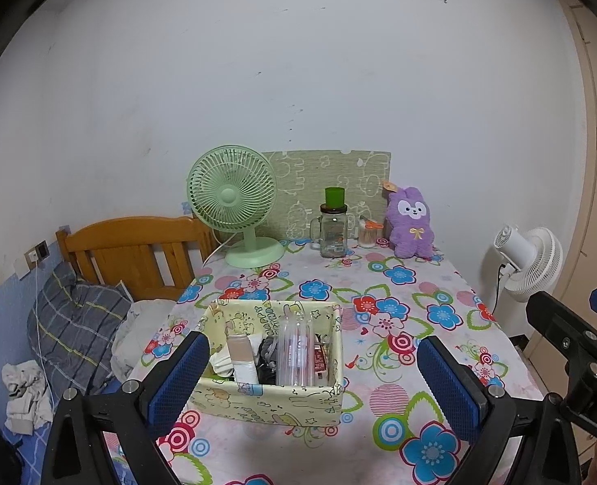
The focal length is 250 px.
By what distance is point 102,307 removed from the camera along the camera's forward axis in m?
0.740

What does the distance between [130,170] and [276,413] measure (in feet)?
3.024

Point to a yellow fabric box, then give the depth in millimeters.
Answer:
(267, 397), 230 millimeters

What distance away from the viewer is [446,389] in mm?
69

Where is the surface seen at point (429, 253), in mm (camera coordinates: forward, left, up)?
(654, -378, -27)

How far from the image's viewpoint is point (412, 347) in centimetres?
37.1

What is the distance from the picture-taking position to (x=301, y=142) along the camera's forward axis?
2.336 feet

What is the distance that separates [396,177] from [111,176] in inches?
41.36

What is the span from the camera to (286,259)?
70.2 cm

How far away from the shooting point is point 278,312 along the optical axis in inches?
14.40

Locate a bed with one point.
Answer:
(77, 324)

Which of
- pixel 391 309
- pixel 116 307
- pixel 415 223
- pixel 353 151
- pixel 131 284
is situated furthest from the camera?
pixel 131 284

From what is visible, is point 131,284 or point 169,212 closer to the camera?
point 169,212

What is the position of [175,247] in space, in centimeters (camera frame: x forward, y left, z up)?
(83.9, 45.1, -1.2)

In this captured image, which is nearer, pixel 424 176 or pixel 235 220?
pixel 235 220

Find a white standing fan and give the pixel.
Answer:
[529, 262]

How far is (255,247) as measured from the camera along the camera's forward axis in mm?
721

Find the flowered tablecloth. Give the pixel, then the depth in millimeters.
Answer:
[411,344], 379 millimeters

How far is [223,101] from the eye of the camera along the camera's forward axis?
0.666 m

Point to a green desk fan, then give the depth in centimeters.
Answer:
(238,205), 55.8 centimeters

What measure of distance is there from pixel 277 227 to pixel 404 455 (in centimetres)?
72.0

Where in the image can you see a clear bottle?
(295, 351)

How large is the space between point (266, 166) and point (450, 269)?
0.547m
